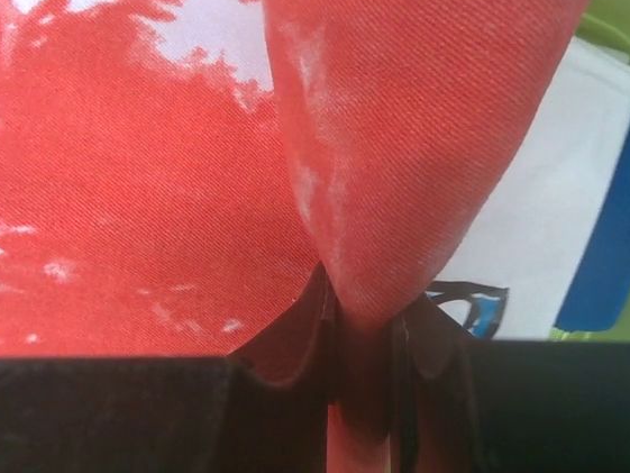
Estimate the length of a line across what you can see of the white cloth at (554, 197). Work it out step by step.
Physical size ≈ 13.1 cm
Opposite edges: (503, 287), (628, 67)
Size in pixels = √((628 − 503)² + (287 − 67)²) = 253 px
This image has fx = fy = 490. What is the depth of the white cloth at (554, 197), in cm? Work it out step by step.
Depth = focal length × physical size / size in pixels = 490 × 13.1 / 253 = 25.4 cm
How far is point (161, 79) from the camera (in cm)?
16.3
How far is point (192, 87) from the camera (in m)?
0.164
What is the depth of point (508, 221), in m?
0.263
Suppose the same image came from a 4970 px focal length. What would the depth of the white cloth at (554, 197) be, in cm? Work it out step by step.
Depth = focal length × physical size / size in pixels = 4970 × 13.1 / 253 = 257.3 cm
